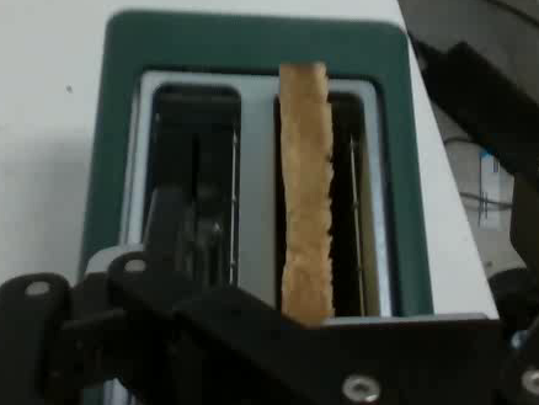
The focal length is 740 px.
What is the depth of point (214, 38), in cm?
30.8
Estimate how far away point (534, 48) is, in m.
1.253
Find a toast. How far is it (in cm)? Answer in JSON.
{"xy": [303, 186], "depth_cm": 21.9}
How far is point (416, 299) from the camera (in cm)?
26.1
